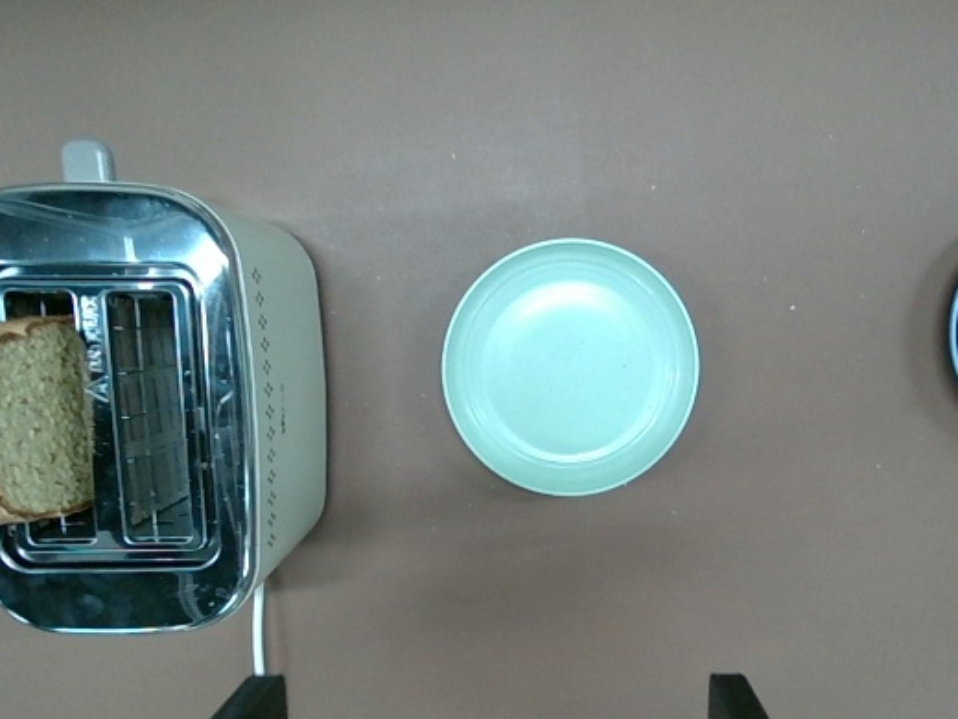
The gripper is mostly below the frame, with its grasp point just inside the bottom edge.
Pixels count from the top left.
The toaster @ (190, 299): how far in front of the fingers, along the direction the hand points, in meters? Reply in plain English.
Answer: Projected onto the approach axis, the distance from the fingertips to the toaster @ (190, 299) comes to 0.225 m.
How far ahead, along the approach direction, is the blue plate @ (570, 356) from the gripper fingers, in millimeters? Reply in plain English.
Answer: The approach depth from the fingertips to the blue plate @ (570, 356) is about 413 mm.
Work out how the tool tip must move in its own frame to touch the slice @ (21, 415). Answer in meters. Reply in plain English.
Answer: The fingertips will meet the slice @ (21, 415) after a gripper-frame move of 0.255 m left, 0.047 m up and 0.198 m forward.
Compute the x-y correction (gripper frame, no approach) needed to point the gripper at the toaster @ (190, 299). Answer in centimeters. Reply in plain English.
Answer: Aligning the claw with the toaster @ (190, 299) in the gripper's own frame takes 18.0 cm left and 10.7 cm up.
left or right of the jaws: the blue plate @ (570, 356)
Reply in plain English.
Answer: Relative to the gripper, the blue plate @ (570, 356) is on the right.
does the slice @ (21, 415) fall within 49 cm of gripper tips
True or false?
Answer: true
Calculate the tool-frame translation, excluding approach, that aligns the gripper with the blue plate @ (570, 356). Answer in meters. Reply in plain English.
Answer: The in-plane displacement from the gripper axis to the blue plate @ (570, 356) amounts to 0.029 m right and 0.076 m up.
